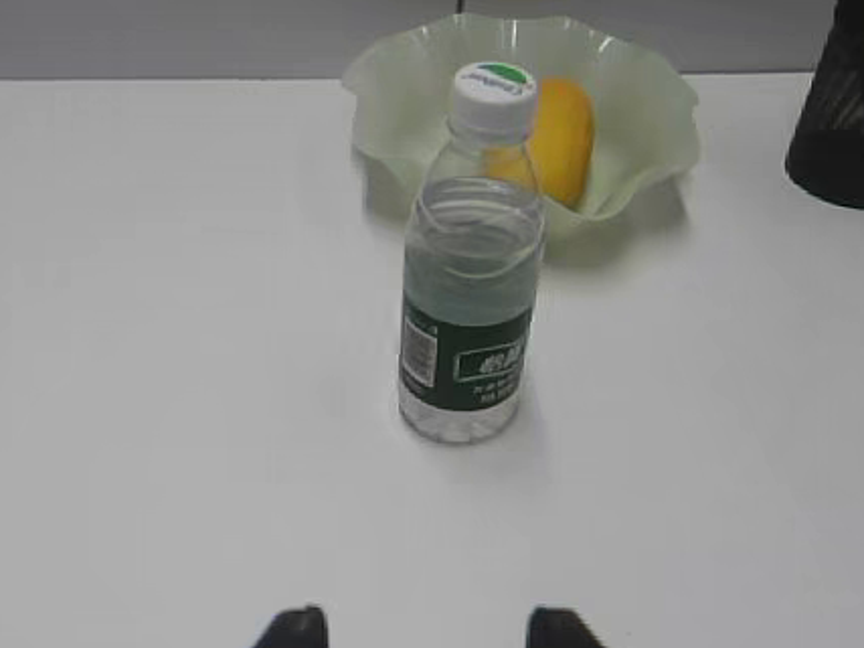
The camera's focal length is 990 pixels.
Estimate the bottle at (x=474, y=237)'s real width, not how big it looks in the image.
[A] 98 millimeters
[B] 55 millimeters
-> B
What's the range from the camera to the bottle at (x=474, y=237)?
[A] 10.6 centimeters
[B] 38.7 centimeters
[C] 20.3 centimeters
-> B
